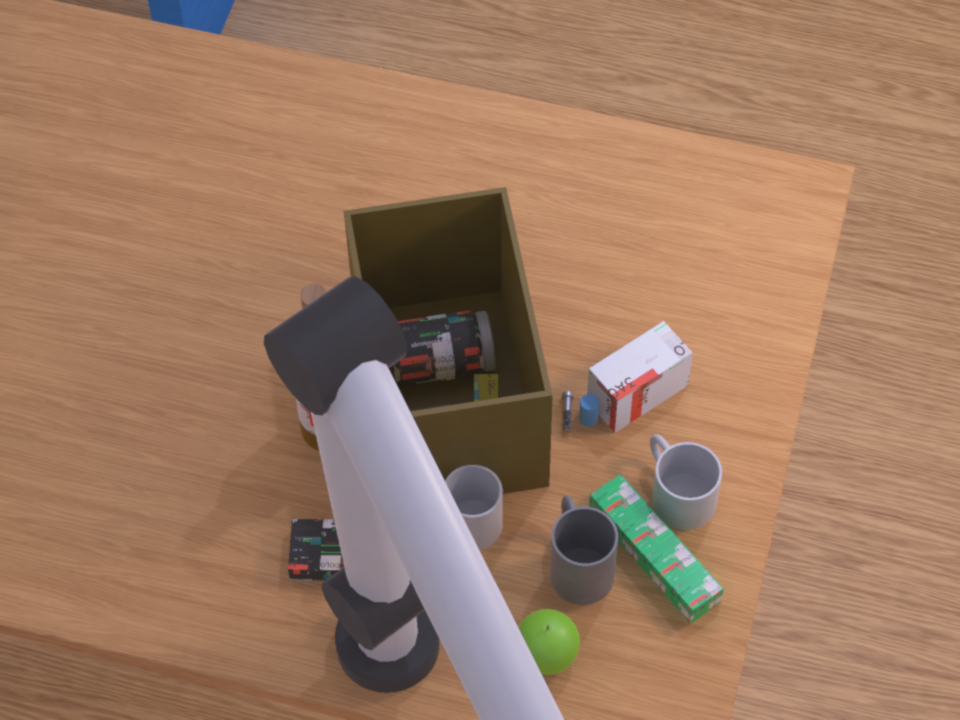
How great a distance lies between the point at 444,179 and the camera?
2.993m

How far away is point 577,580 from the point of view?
102.63 inches

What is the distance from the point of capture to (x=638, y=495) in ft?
8.844

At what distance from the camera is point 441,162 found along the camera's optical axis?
300.8 cm

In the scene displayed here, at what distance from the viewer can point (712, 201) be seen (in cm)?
297.0

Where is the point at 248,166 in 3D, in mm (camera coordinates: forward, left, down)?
(3008, 312, -261)

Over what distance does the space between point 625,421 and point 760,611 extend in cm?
100.1

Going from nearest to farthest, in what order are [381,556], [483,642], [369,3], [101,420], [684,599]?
1. [483,642]
2. [381,556]
3. [684,599]
4. [101,420]
5. [369,3]

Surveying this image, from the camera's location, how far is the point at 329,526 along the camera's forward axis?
105.79 inches

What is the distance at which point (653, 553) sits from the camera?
2.654 meters

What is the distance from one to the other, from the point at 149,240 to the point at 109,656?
0.590 m

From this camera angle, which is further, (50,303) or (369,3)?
(369,3)

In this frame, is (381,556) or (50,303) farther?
(50,303)

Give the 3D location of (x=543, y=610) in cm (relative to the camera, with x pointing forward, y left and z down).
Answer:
(259.4, -7.4, 29.1)

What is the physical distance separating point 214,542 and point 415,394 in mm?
317

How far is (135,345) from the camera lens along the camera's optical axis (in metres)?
2.860

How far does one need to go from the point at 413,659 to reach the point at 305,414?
335 mm
